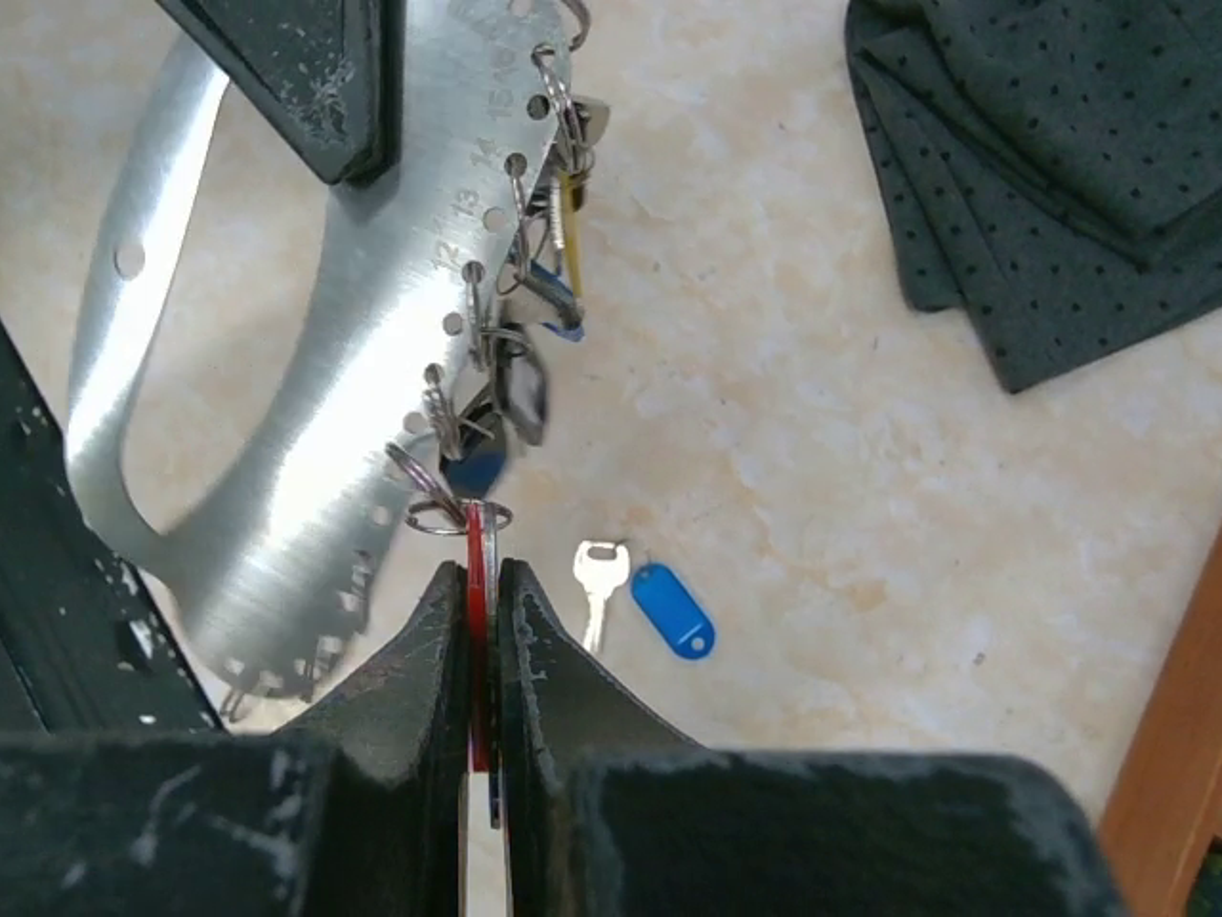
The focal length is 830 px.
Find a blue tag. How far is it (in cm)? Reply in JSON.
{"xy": [671, 610], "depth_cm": 37.4}
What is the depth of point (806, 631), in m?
0.378
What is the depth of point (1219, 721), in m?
0.332
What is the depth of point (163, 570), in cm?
17.7
